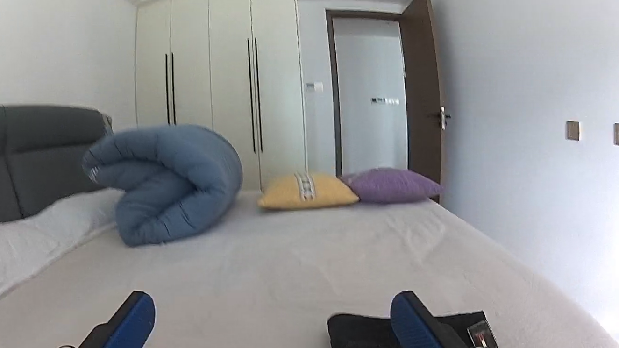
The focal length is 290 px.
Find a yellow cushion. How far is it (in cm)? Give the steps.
Pixel: (295, 191)
Endpoints: (264, 192), (349, 189)
Apparent size = √((349 - 264)² + (192 - 189)²) = 85 px
Real size ≈ 35.6 cm
Depth = focal length × real size / apparent size = 290 × 35.6 / 85 = 121.5 cm
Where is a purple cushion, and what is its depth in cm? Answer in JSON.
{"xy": [381, 185], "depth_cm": 109.0}
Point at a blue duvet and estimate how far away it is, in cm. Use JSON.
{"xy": [179, 177], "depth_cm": 93.4}
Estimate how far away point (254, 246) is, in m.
0.821
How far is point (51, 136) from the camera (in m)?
1.238
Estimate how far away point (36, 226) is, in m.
0.855
